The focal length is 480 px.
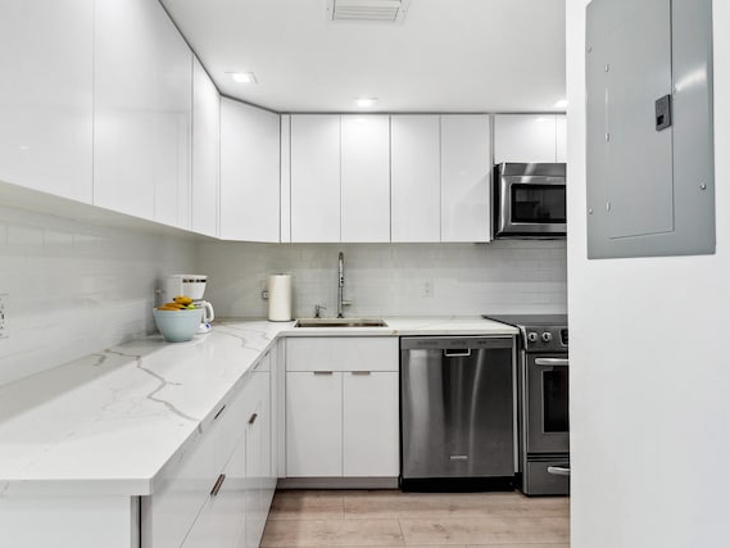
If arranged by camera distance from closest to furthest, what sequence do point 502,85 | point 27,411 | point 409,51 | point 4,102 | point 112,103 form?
1. point 4,102
2. point 27,411
3. point 112,103
4. point 409,51
5. point 502,85

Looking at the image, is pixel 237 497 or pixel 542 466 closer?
pixel 237 497

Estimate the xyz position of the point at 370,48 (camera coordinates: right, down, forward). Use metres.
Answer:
(0.02, -1.04, 2.20)

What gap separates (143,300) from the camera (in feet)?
7.77

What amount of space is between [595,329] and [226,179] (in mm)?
2274

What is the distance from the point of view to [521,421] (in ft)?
9.03

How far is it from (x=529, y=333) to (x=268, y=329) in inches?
59.0

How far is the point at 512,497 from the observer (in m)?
2.69

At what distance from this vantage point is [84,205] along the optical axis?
1320 mm

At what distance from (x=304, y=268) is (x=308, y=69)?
1368mm

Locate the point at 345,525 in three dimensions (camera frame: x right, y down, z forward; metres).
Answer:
(-0.10, 1.25, 2.37)

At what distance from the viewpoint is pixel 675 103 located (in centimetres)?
85

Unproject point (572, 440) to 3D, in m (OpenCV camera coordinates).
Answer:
(0.55, 0.44, 1.26)

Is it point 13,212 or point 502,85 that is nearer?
point 13,212

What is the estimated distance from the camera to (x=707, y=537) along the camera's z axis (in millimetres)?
776

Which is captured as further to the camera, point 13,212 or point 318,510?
point 318,510

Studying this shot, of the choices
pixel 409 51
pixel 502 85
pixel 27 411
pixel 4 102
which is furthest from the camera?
pixel 502 85

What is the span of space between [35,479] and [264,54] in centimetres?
203

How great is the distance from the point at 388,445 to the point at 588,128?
2112 millimetres

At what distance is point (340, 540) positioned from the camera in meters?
2.22

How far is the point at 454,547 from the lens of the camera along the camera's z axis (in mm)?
2169

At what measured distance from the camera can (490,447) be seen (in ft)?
9.01

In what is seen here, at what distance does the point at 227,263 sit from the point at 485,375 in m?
1.88
